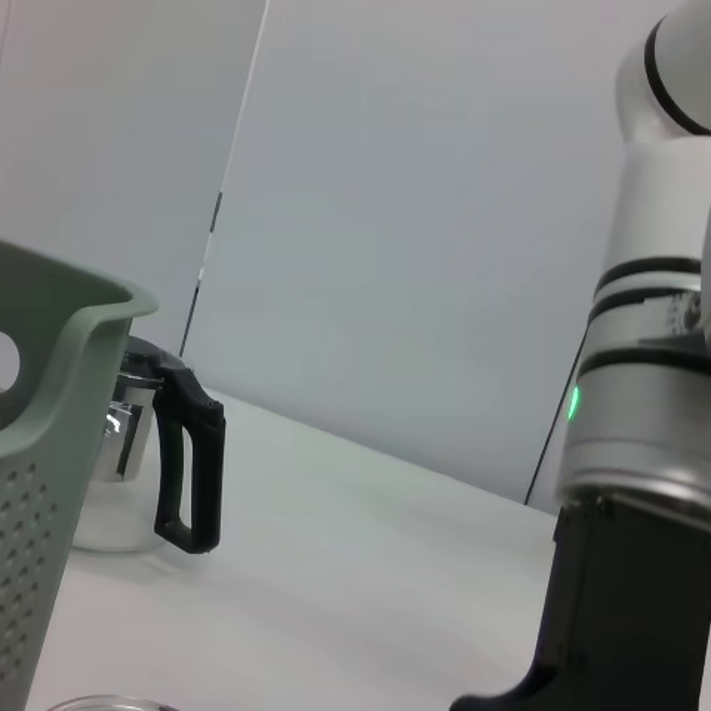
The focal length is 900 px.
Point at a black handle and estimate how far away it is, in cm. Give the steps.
Pixel: (184, 406)
Endpoints: (188, 369), (191, 552)
Size in the image = √((191 - 188)² + (552 - 369)²) = 183 px
True size ≈ 10.8 cm
Distance = focal length × true size / size in the image = 900 × 10.8 / 183 = 53.1 cm
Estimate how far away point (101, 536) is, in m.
0.551
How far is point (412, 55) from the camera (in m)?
0.855
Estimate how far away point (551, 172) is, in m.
0.838
